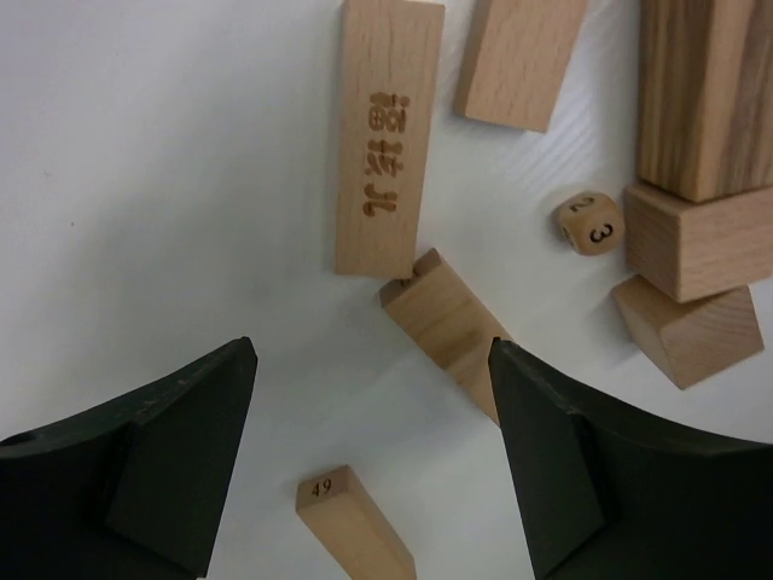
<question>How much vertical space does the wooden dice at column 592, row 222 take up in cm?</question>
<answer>1.6</answer>
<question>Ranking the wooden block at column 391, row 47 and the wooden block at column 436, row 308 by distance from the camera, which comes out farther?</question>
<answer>wooden block at column 436, row 308</answer>
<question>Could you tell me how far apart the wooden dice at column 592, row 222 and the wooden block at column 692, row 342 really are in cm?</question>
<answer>5.2</answer>
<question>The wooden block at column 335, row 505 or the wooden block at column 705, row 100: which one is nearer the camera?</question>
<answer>wooden block at column 705, row 100</answer>
